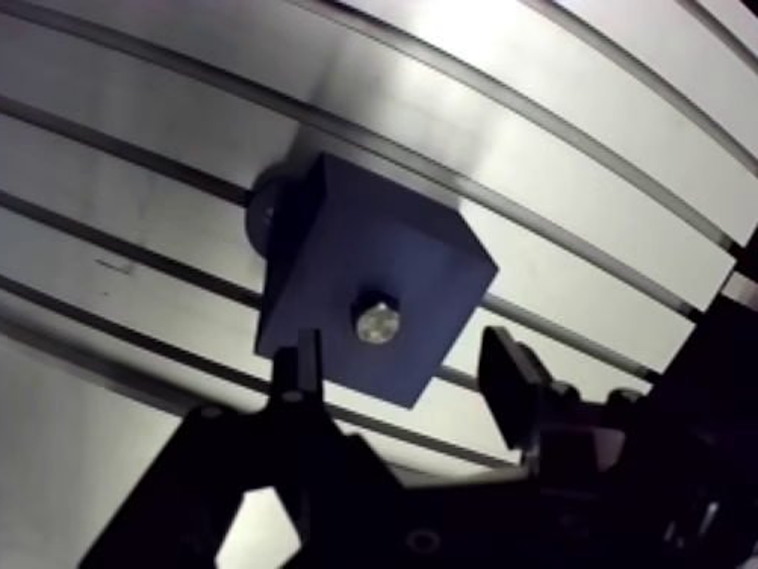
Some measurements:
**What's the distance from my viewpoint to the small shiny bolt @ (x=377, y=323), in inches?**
8.7 inches

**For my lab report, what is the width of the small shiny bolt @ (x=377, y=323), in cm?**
1.6 centimeters

